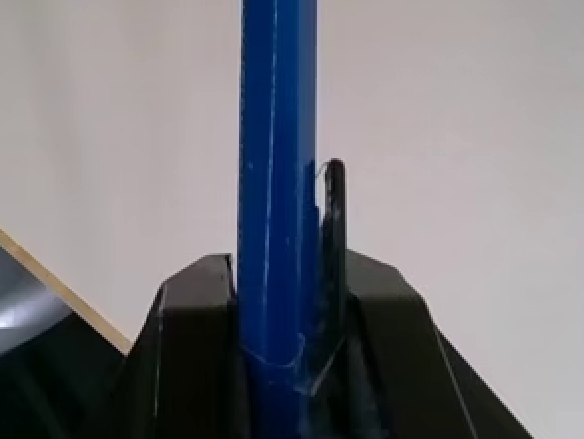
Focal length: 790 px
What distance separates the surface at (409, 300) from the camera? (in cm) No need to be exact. 8 cm
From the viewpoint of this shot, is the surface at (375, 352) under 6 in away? Yes
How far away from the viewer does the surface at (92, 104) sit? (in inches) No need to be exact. 8 in
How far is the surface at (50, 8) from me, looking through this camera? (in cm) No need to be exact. 19 cm
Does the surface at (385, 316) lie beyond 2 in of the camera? Yes
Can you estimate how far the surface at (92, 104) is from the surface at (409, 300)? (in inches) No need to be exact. 6 in
